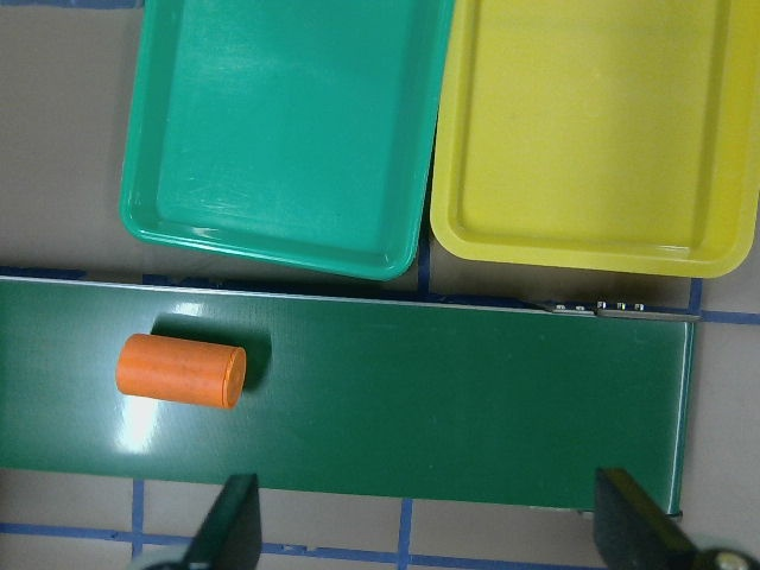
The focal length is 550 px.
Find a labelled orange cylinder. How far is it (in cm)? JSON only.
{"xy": [159, 367], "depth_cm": 40.1}
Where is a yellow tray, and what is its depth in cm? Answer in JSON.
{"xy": [597, 145], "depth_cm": 46.9}
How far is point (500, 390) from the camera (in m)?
0.42
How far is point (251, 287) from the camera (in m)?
0.49
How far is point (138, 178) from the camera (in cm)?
46.4
